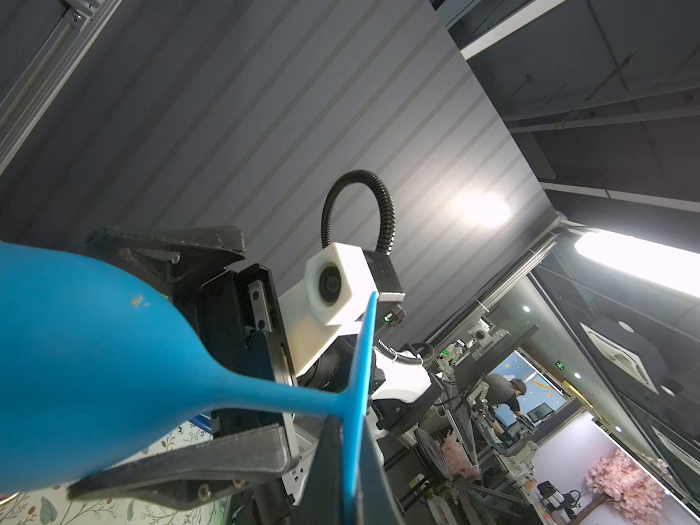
### Measure how far the surface at (x=247, y=127) and the surface at (x=321, y=411) are from each other.
roughly 64.7 cm

### Of the two, the surface at (x=456, y=284) and the surface at (x=321, y=411), which is closest to the camera?
The surface at (x=321, y=411) is in front.

### What's the camera's distance to the surface at (x=247, y=127)?
The camera is 62.0 cm from the surface at (x=247, y=127).

### How far is the surface at (x=51, y=174) from me, looking through this camera?
Close to 59.2 cm.

### how far is it the surface at (x=51, y=174) to the surface at (x=84, y=342)
It comes to 76.7 cm.

### What is the depth value of the surface at (x=106, y=388)?
Its depth is about 8.4 cm.

### So how far away from us is the surface at (x=251, y=137) in this picture?
About 62.7 cm.

### How far off is the surface at (x=84, y=342) from whoever took this picture?
About 8.3 cm.

